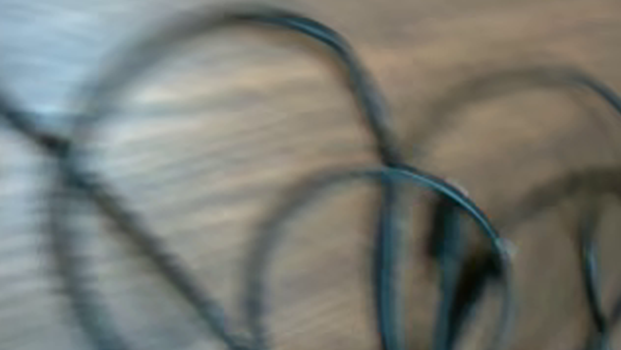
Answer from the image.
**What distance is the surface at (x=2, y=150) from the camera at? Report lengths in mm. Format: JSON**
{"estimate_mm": 180}

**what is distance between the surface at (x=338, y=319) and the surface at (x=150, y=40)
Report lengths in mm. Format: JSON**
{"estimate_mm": 116}

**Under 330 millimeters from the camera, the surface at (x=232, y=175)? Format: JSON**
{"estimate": true}

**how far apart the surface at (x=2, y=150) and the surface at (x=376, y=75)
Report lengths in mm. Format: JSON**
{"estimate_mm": 126}

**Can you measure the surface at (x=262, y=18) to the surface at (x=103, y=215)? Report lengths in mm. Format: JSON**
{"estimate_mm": 81}

